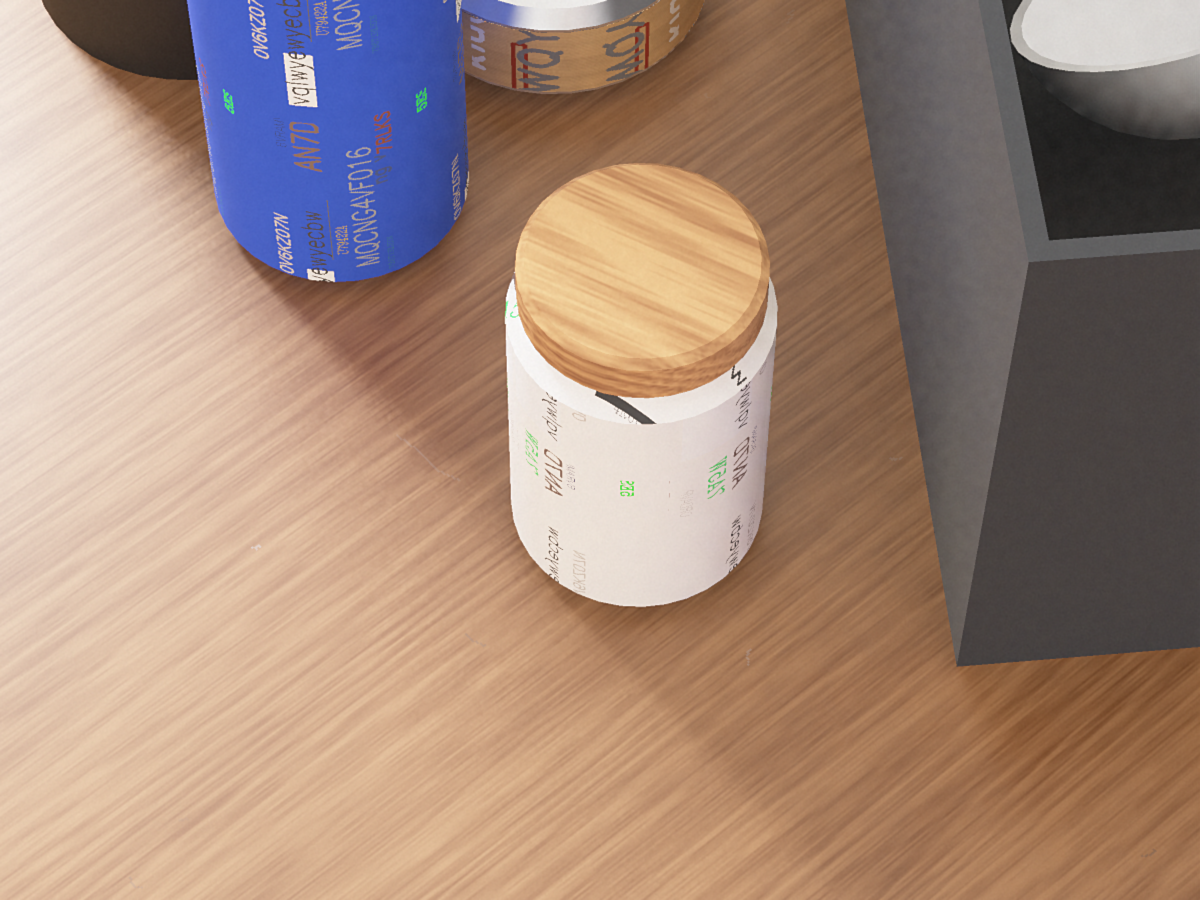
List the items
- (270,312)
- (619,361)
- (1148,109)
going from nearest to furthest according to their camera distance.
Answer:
(619,361) < (1148,109) < (270,312)

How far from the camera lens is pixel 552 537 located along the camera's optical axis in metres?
0.879

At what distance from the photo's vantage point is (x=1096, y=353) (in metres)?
0.777

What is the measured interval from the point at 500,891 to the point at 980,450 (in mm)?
154

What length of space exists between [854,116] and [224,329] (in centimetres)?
17.9

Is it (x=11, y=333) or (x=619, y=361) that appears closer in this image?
(x=619, y=361)

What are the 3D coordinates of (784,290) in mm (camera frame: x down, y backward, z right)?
(-41, -949, 48)

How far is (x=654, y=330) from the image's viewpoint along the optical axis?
812 millimetres

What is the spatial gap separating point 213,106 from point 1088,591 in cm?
24.6

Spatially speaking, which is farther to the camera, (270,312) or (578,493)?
(270,312)

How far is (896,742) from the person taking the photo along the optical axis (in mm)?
878

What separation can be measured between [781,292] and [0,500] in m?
0.207

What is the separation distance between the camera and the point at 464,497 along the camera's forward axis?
0.915 metres

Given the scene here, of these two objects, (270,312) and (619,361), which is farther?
(270,312)

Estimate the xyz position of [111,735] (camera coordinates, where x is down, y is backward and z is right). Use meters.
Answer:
(0.069, -0.878, -0.118)

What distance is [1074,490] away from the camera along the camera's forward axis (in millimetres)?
824

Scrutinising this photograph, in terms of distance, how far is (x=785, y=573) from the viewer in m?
0.903

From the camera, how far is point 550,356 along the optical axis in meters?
0.819

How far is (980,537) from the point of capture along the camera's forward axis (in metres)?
0.838

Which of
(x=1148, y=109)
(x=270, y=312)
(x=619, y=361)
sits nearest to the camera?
(x=619, y=361)

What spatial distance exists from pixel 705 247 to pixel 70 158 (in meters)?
0.223

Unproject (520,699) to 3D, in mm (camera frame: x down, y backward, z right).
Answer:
(60, -884, -19)
